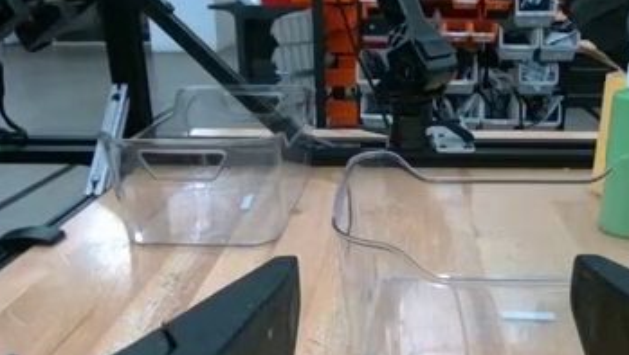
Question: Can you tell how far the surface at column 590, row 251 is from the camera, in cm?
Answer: 51.2cm

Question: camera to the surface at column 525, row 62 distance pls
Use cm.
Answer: 218.9cm

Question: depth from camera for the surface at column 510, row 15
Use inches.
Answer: 86.1in

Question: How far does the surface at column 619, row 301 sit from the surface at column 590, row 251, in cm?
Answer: 47.9cm

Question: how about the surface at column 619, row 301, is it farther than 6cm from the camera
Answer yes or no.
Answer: yes

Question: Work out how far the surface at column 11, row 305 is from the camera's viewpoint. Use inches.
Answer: 18.8in

